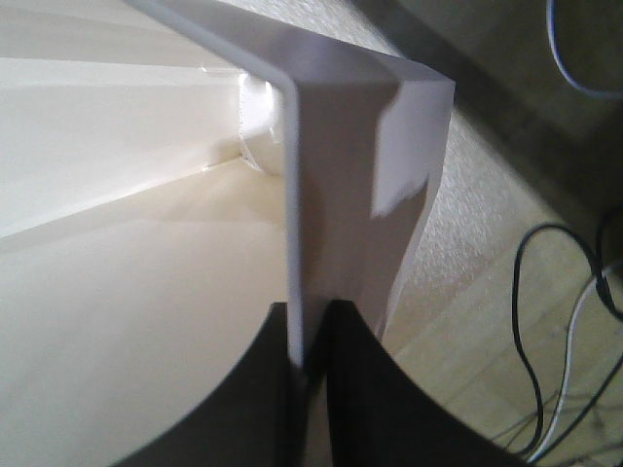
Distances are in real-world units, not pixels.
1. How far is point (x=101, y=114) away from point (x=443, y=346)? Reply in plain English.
63.0 centimetres
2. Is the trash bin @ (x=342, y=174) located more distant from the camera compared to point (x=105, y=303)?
No.
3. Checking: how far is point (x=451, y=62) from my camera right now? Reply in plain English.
69.5 centimetres or so.
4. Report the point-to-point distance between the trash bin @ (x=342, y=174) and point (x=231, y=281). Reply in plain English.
About 23.9 centimetres, straight-line.
